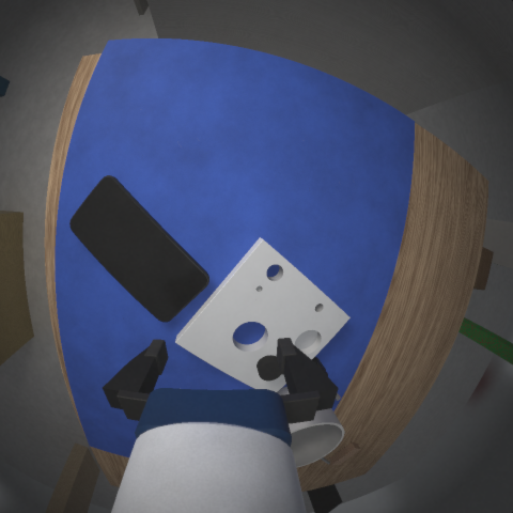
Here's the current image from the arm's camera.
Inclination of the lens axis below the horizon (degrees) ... 74°
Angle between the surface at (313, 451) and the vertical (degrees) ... 1°
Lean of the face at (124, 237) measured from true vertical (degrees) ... 90°
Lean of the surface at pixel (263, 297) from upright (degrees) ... 89°
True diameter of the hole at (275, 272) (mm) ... 16mm
